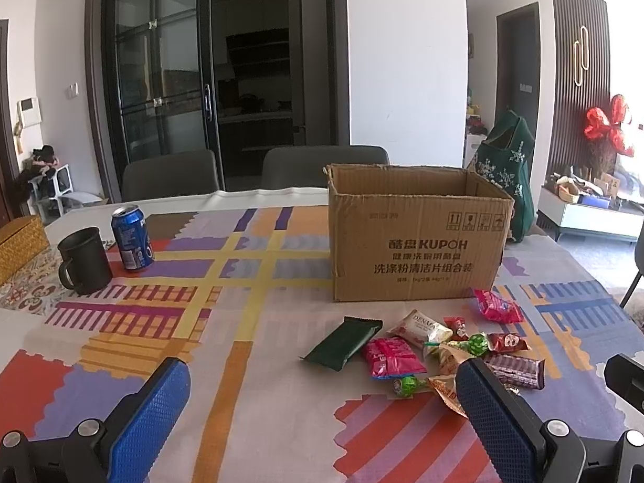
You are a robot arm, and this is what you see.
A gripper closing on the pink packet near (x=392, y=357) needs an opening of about 4.8 cm.
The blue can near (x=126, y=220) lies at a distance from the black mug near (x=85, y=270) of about 11.3 cm.
